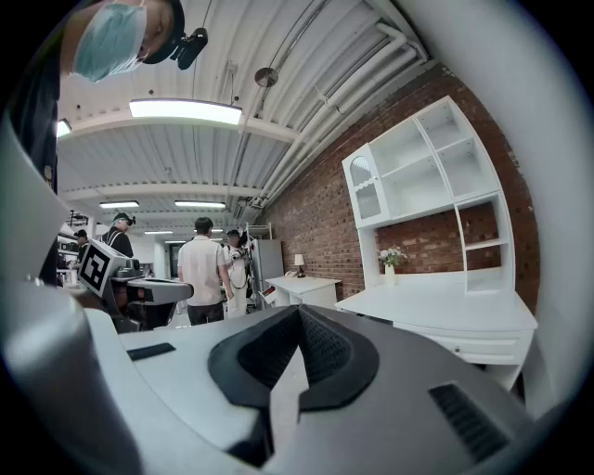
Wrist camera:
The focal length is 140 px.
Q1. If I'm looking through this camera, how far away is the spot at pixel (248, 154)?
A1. Seen from the camera, the spot at pixel (248, 154) lies at a depth of 2.233 m.

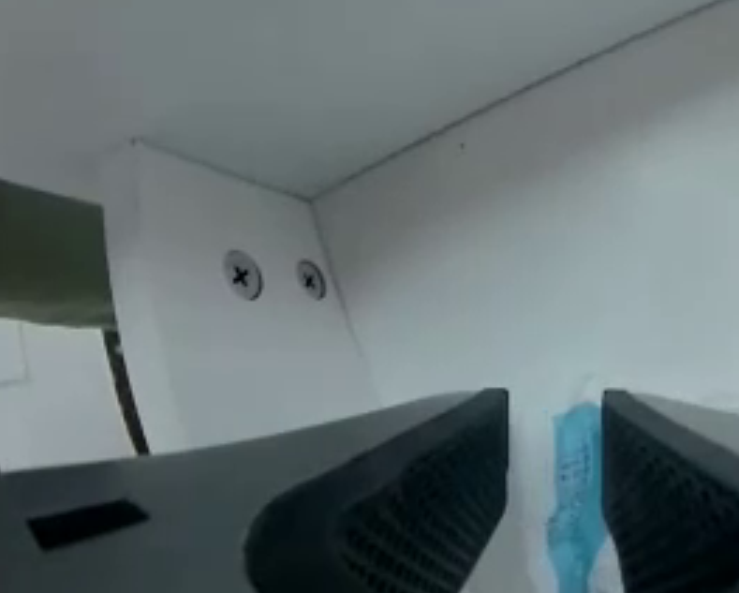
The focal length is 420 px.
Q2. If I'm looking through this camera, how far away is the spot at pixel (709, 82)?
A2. Seen from the camera, the spot at pixel (709, 82) lies at a depth of 0.105 m.

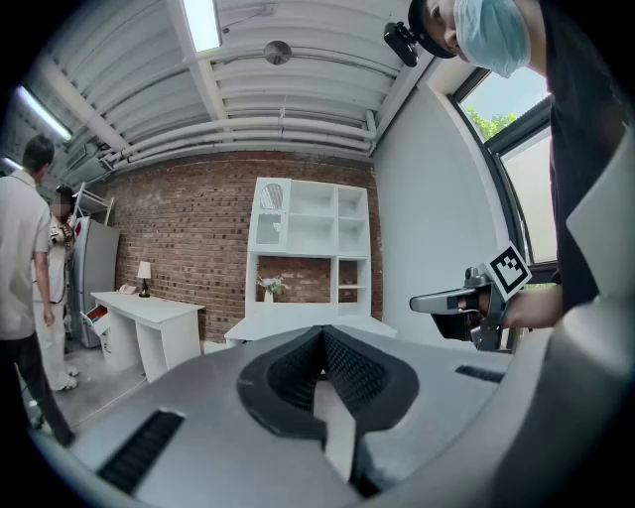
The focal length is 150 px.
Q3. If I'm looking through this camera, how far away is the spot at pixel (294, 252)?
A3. Seen from the camera, the spot at pixel (294, 252) lies at a depth of 1.173 m.

